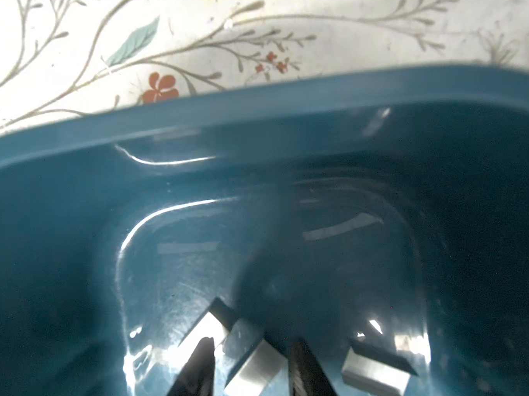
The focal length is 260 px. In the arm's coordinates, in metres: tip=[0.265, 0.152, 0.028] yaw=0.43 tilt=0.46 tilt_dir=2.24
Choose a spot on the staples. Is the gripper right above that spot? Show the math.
Staples: at (252, 372)
Going straight down, the gripper lands at: (253, 329)
Offset right in the image ≈ 0.001 m
Offset up in the image ≈ -0.016 m
Image right, in the arm's axes = (cos(yaw), sin(yaw)) = (cos(0.43), sin(0.43)) = (0.909, 0.417)
Image up, in the arm's axes = (-sin(yaw), cos(yaw)) = (-0.417, 0.909)
Move = offset right * image right + offset up * image up = 0.001 * (0.909, 0.417) + (-0.016) * (-0.417, 0.909) = (0.008, -0.014) m
New position = tip + move = (0.265, 0.152) + (0.008, -0.014) = (0.273, 0.138) m
Length of the move = sqrt(0.008^2 + (-0.014)^2) = 0.016 m
Lined up (within 0.02 m)? 0.016 < 0.02, so yes
